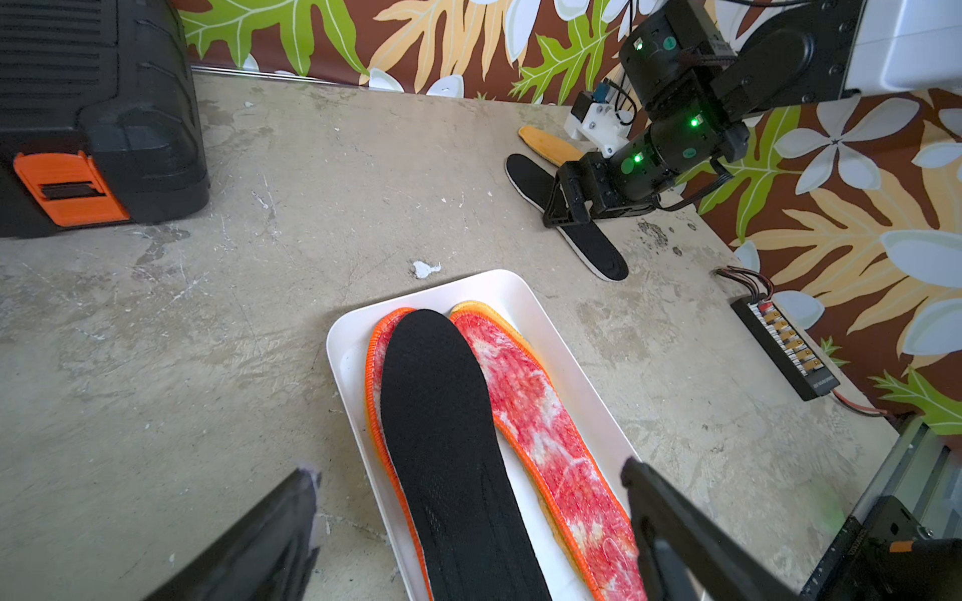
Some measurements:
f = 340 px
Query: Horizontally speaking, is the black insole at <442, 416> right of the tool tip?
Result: No
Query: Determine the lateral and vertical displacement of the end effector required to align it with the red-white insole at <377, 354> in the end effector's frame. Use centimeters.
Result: 7.8 centimeters to the left, then 6.8 centimeters down
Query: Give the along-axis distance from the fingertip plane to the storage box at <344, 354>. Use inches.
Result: About 5.9 inches
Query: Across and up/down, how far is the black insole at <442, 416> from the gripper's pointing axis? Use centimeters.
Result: 2.6 centimeters to the left, then 9.5 centimeters down
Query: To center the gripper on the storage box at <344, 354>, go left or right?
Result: Left
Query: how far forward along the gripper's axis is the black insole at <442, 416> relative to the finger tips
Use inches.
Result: About 4.6 inches
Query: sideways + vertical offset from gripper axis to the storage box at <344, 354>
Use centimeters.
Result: 10.2 centimeters to the left, then 6.7 centimeters down
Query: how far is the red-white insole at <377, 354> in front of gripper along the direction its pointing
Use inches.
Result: About 5.9 inches
